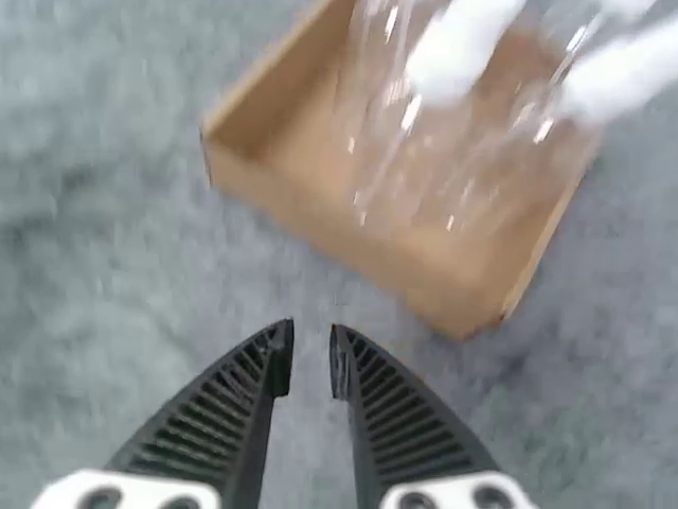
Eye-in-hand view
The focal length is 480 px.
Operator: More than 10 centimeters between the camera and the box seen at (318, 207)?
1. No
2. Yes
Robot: 2
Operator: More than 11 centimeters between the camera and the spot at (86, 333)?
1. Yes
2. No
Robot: 1
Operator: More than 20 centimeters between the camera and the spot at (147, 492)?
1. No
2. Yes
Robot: 1
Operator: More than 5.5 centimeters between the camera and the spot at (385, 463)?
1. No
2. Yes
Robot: 2
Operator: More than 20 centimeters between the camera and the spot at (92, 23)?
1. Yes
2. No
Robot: 1
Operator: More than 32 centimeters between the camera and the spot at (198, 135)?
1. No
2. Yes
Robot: 1
